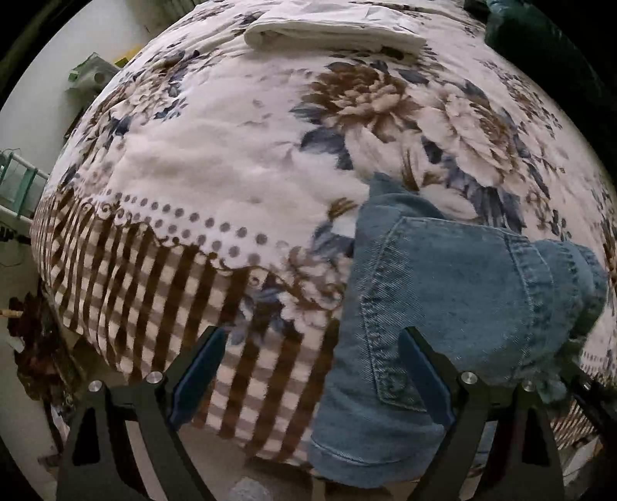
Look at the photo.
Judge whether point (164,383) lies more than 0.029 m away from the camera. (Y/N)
Y
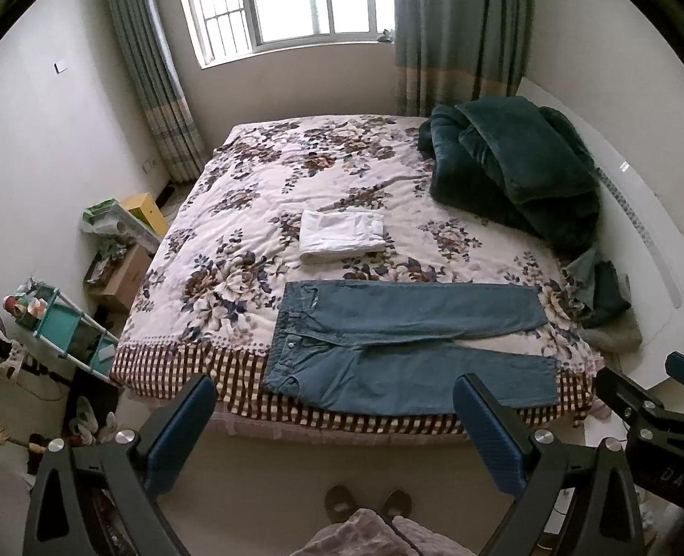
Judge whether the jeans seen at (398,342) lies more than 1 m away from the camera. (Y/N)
N
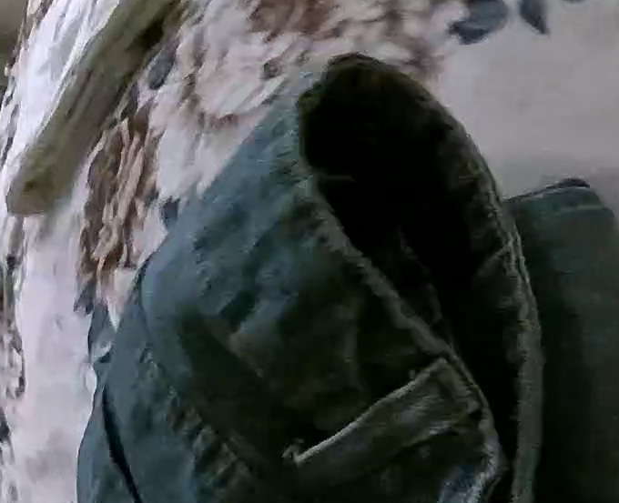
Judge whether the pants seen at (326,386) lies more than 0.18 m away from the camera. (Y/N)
N
